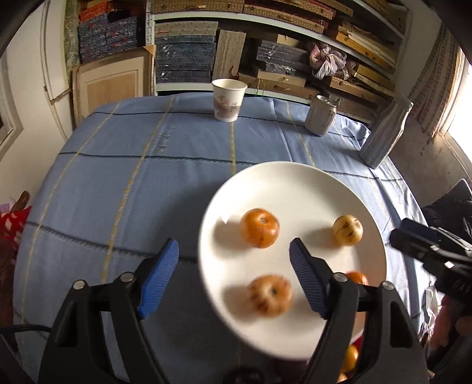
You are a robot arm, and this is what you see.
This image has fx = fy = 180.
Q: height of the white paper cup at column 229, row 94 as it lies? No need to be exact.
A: about 8 cm
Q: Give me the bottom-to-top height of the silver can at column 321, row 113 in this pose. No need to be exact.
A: about 9 cm
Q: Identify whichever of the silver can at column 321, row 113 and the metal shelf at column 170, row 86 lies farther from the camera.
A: the metal shelf
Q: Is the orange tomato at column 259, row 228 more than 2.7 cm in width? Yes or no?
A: yes
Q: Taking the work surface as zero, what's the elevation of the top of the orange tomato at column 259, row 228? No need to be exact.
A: about 5 cm
